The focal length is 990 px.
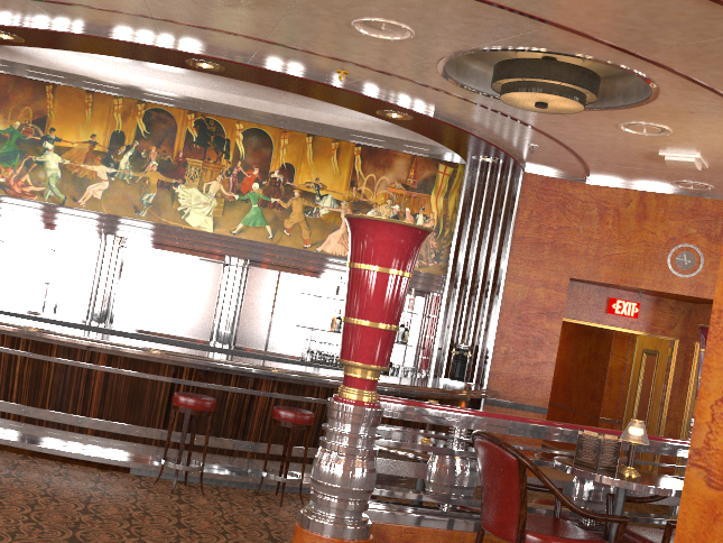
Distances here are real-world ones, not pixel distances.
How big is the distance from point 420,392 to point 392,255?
5234mm

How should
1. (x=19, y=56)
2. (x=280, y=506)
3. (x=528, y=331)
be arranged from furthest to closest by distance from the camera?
(x=528, y=331) → (x=19, y=56) → (x=280, y=506)

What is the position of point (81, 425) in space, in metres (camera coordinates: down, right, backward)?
(1.28, -2.33, -8.15)

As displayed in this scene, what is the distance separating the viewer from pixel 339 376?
343 inches

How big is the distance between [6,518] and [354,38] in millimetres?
4095

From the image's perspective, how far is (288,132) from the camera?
11367 millimetres

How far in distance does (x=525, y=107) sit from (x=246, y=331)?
4.87 m

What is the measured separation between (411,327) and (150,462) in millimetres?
4432

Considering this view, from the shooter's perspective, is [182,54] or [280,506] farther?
[182,54]

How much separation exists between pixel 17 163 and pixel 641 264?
7.09 m

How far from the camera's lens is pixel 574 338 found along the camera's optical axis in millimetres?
15745

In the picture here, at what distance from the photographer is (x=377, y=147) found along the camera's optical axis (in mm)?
11519

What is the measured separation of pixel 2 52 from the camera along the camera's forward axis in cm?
1076

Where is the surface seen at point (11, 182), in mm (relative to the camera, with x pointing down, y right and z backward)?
(-988, -3873, -10816)

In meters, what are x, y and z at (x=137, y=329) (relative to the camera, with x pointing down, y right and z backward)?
(0.66, -2.56, -11.23)

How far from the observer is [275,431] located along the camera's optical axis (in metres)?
8.58

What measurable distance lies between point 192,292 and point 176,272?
0.29 metres

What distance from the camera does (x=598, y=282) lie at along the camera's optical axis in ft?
38.0

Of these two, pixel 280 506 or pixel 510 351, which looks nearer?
pixel 280 506

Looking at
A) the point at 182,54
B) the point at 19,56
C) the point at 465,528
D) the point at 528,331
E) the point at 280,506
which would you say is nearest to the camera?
the point at 465,528

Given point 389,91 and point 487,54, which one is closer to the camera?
point 487,54

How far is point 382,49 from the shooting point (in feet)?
24.6

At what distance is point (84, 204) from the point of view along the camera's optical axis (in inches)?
431
